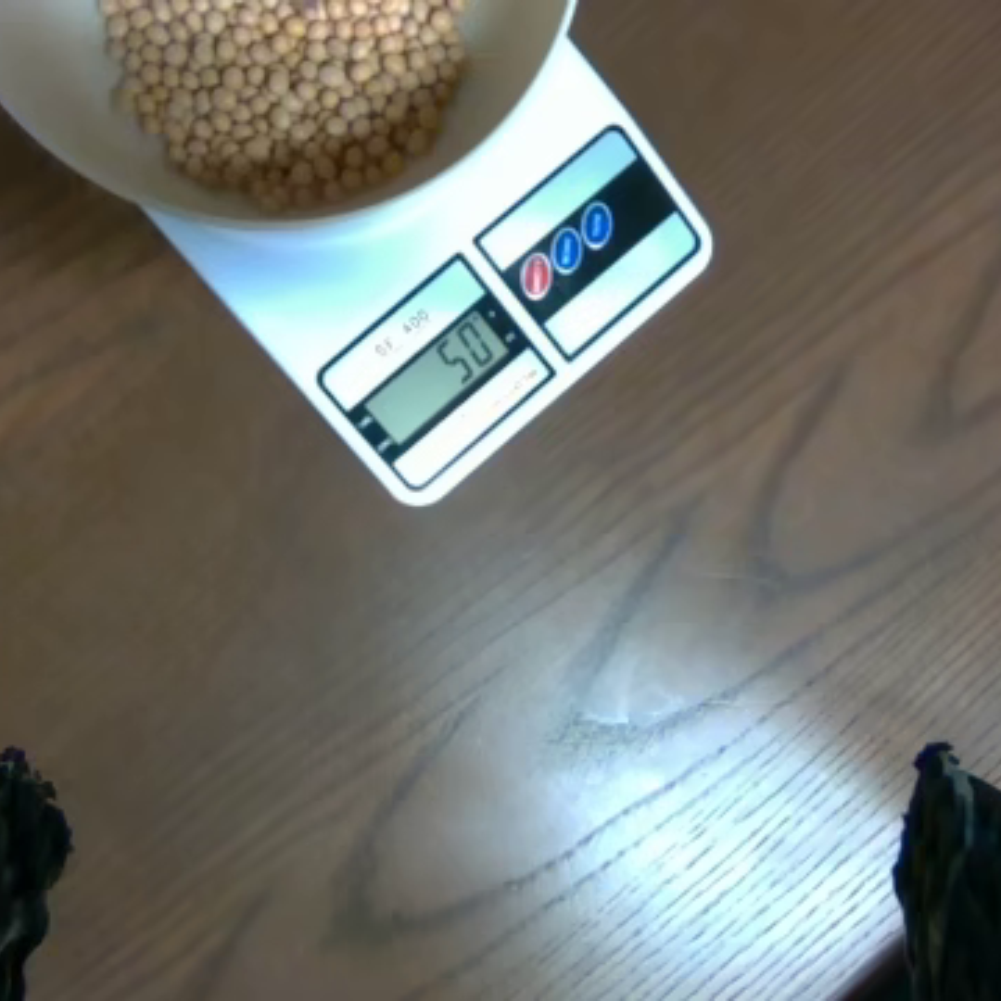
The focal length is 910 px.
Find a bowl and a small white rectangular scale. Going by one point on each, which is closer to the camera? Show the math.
Bowl: pixel (51, 84), depth: about 24.8 cm
Small white rectangular scale: pixel (435, 318), depth: about 31.7 cm
Compare the depths: 24.8 < 31.7
Answer: bowl
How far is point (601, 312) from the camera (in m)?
0.33
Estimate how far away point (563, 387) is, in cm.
32.8
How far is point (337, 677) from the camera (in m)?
0.34
